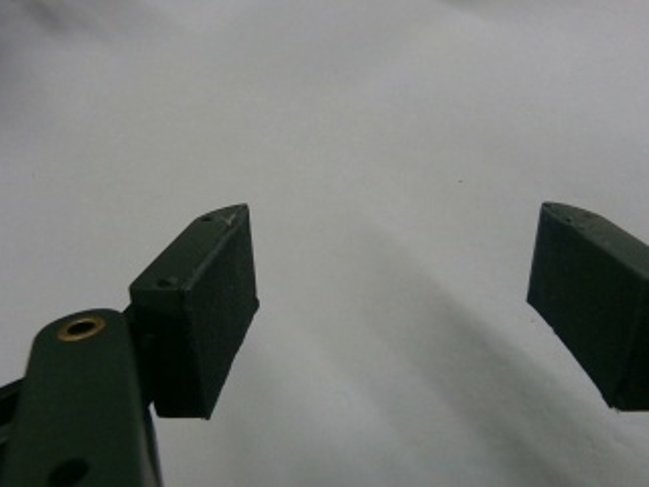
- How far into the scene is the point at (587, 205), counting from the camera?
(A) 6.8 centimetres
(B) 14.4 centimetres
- (B) 14.4 centimetres
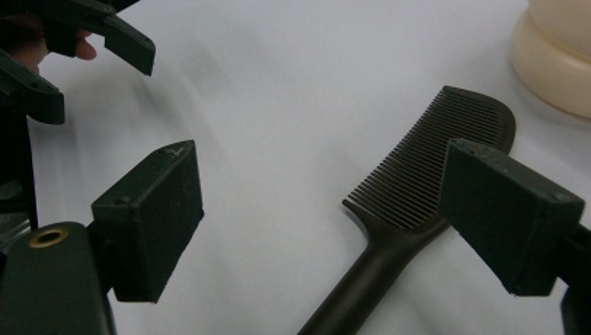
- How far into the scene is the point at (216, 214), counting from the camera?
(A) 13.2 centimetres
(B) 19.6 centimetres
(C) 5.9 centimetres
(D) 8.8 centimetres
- (B) 19.6 centimetres
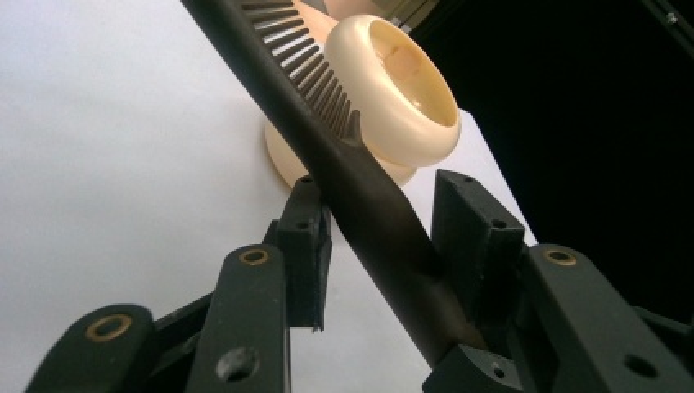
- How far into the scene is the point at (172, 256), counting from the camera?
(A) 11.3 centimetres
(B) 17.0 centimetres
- (B) 17.0 centimetres
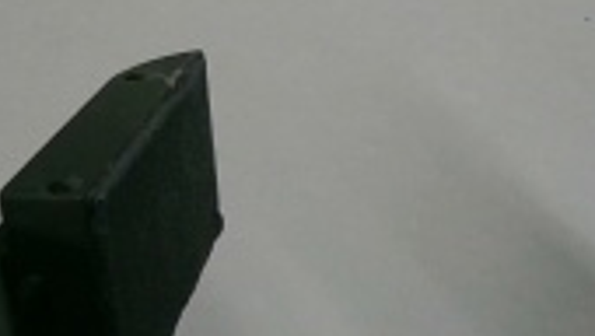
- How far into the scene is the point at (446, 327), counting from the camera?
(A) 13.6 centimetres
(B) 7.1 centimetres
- (A) 13.6 centimetres
